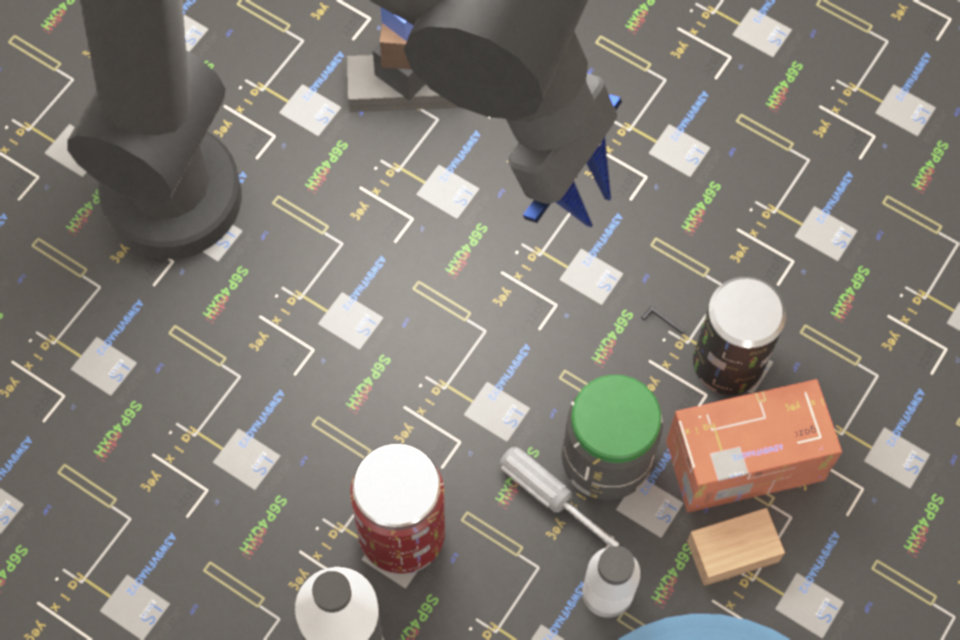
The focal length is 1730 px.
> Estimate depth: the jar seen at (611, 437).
About 1.44 meters from the camera.
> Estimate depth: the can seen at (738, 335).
About 1.47 meters from the camera.
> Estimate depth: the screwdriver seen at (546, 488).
About 1.51 meters from the camera.
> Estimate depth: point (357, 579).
About 1.36 meters from the camera.
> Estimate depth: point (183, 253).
About 1.61 meters from the camera.
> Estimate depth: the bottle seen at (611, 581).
About 1.41 meters from the camera.
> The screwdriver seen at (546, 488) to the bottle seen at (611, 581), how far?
0.13 meters or so.
